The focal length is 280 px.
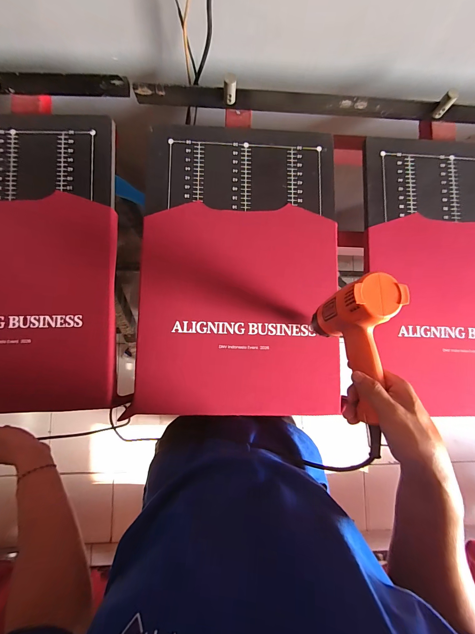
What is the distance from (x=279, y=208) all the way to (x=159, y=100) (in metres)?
0.357

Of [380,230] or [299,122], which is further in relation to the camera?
[299,122]

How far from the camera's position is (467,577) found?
30.8 centimetres

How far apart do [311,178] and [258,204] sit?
13.0cm

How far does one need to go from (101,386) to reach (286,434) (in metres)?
0.379

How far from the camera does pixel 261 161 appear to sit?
0.597 m

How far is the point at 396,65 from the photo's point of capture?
0.634m

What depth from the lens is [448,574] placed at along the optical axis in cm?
30.0

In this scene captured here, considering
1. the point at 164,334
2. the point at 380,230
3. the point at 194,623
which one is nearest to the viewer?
the point at 194,623

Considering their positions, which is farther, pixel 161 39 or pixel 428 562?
pixel 161 39

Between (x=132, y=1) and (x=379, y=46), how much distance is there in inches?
20.76

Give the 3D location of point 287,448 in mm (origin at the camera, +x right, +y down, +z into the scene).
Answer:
(96, 254, 535)

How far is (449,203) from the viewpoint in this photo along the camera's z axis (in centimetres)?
62.1

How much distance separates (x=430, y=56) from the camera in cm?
60.0

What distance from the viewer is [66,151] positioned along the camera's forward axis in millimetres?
578

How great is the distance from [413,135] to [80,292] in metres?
0.888

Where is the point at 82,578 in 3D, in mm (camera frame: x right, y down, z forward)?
(-211, 357, 378)

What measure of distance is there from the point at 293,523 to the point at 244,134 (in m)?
0.695

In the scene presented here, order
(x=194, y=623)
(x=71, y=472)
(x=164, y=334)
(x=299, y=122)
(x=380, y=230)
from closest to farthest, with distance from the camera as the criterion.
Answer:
1. (x=194, y=623)
2. (x=164, y=334)
3. (x=380, y=230)
4. (x=299, y=122)
5. (x=71, y=472)

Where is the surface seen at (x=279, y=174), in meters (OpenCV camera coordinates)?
(0.090, -0.307, 0.598)

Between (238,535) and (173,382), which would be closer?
(238,535)

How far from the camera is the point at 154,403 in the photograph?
1.784 ft

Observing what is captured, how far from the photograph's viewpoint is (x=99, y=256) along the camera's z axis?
1.820 feet
